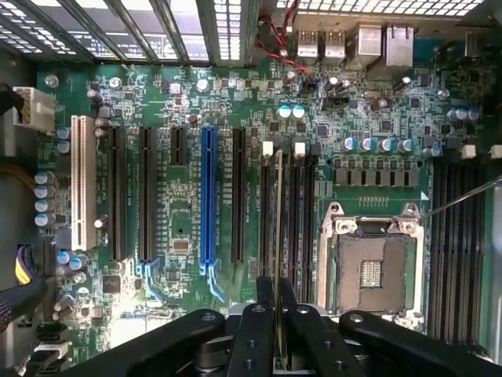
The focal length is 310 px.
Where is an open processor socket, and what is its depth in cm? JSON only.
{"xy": [371, 271], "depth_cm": 22.0}
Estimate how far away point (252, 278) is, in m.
0.217
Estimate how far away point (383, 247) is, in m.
0.219
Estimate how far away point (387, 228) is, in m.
0.219
